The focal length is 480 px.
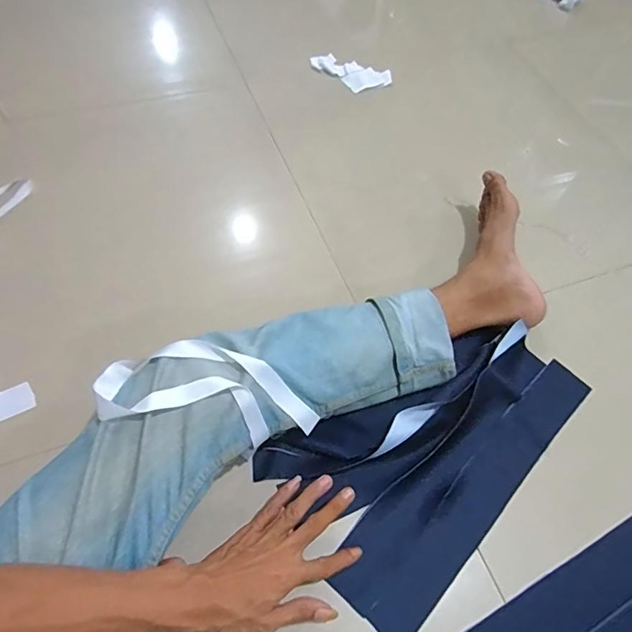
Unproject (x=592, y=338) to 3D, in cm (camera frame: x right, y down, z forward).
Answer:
(38.2, 3.1, 66.4)

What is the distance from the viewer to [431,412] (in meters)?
0.569

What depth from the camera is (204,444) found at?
0.458 metres

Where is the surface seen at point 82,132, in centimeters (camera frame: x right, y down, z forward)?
(-39.0, -30.7, 80.5)

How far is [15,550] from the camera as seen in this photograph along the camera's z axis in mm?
385

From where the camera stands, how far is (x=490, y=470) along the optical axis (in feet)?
1.813

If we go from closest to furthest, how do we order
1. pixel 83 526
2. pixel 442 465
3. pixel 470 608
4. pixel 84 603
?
pixel 84 603
pixel 83 526
pixel 470 608
pixel 442 465

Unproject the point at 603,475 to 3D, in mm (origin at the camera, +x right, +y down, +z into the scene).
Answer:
(339, 188, 568)

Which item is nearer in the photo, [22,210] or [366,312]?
[366,312]

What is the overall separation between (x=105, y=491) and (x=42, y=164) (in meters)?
0.574

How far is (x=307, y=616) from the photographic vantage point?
0.439m

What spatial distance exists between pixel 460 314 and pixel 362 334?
0.473 ft

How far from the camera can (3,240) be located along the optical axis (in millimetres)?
679

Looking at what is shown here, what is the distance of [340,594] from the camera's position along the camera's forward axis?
18.98 inches

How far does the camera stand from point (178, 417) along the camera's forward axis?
0.454m

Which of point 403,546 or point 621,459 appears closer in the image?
point 403,546

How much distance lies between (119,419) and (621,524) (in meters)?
0.550

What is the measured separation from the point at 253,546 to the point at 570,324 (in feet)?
1.653

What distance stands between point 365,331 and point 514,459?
23.1cm

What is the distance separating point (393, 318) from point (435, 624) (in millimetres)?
316

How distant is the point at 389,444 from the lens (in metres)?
0.536

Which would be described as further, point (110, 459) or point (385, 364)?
point (385, 364)

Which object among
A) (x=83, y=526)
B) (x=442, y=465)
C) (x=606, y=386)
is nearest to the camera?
(x=83, y=526)
